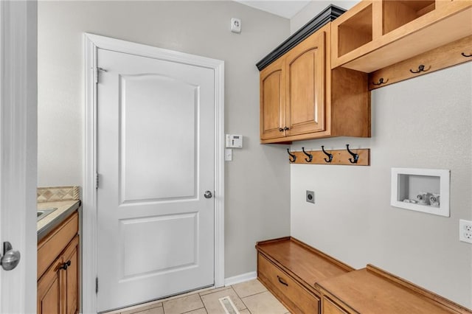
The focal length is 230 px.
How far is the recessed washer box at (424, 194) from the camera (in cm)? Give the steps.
Edges: (390, 191), (450, 191)
Real size: about 34.2 cm
Size in the image = 450 - 390 = 60 px
Distance from the camera = focal length * real size / size in the image = 230 * 34.2 / 60 = 131.1 cm
